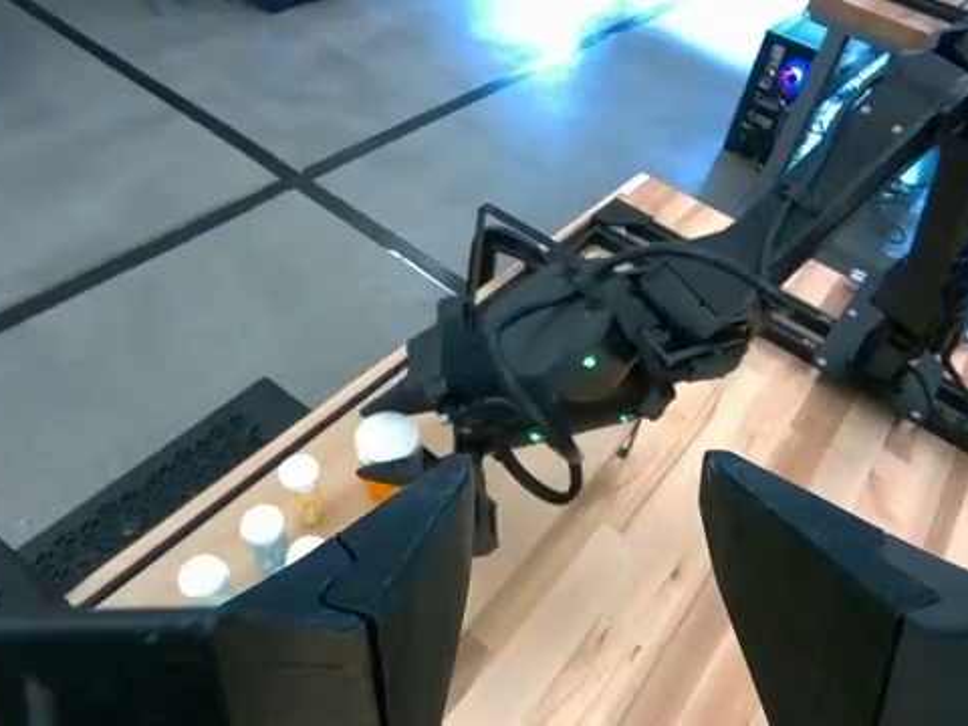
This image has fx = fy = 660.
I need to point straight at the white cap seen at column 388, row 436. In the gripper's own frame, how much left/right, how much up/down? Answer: 11.1 cm left; 15.0 cm down
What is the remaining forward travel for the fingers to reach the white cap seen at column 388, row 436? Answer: About 32.8 cm
